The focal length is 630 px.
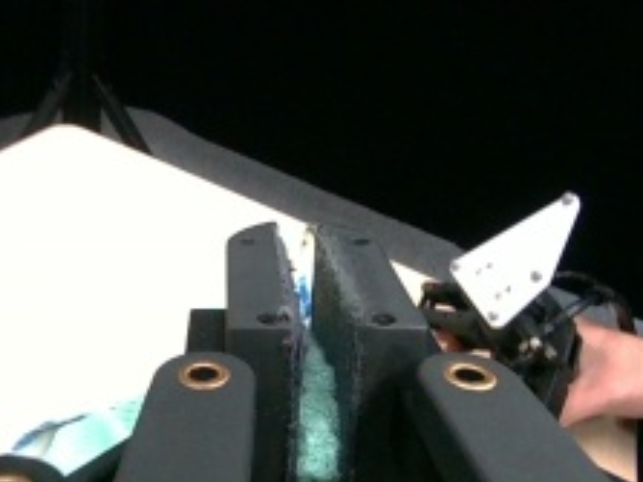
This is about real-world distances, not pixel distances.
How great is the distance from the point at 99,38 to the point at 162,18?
0.718 ft

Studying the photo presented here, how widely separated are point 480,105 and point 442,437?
3.998 feet

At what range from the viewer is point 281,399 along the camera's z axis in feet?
0.262

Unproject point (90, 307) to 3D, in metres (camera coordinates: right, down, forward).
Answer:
(-0.174, 0.050, 0.453)

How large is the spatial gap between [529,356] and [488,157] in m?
0.916

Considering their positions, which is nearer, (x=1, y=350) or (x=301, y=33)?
(x=1, y=350)

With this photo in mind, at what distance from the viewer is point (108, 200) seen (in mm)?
563

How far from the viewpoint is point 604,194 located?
46.69 inches

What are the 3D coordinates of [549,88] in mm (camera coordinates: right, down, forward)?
(393, -268, 1150)

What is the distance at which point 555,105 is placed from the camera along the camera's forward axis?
1.158 m

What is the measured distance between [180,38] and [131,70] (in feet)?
0.705

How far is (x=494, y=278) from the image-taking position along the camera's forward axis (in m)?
0.382

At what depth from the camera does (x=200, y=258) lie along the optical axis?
531 millimetres

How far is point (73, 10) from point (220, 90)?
1.409 feet

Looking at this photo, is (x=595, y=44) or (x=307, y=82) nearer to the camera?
(x=595, y=44)

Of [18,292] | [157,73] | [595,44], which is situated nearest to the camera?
[18,292]

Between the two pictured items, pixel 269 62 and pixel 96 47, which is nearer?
pixel 269 62

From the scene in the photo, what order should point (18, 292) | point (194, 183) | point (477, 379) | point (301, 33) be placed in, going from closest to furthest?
point (477, 379) < point (18, 292) < point (194, 183) < point (301, 33)

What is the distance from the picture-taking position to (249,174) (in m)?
1.815

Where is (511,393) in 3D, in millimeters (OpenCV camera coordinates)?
(20, 17, 71)

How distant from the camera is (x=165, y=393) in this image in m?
0.066

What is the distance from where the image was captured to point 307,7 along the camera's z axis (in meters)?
1.301

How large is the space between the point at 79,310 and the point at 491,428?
43.1 cm
